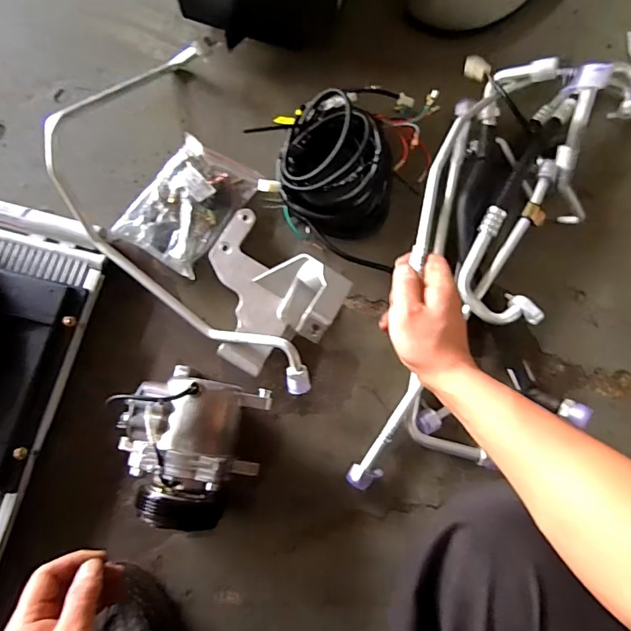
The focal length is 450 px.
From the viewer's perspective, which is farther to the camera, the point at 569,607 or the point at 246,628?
the point at 246,628

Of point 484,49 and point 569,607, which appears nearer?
point 569,607

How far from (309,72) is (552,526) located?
62.5 cm

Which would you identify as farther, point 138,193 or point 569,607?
point 138,193

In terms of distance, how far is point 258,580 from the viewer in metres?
0.559

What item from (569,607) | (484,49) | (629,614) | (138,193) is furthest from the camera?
(484,49)

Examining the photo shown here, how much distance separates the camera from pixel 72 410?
589 mm

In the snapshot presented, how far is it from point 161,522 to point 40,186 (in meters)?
0.470

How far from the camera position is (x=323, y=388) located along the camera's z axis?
23.32 inches

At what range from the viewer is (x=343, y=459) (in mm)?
583

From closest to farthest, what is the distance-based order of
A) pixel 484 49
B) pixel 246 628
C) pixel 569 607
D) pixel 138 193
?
pixel 569 607
pixel 246 628
pixel 138 193
pixel 484 49

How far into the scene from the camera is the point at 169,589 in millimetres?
557

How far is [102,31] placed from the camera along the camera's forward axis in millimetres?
666

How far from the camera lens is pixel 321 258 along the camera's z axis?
63.4cm

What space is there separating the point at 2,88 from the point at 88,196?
0.236m

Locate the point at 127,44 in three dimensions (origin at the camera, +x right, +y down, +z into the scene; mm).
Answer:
(-277, -399, 670)

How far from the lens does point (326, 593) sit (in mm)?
568

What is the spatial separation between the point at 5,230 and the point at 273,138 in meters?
0.380

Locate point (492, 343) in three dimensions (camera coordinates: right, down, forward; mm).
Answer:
(239, 37, 613)

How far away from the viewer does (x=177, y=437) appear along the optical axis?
1.620 feet

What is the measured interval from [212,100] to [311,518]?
0.589 m

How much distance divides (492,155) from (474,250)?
0.155 meters

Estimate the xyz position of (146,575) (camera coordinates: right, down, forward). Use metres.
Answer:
(-0.202, 0.311, 0.544)
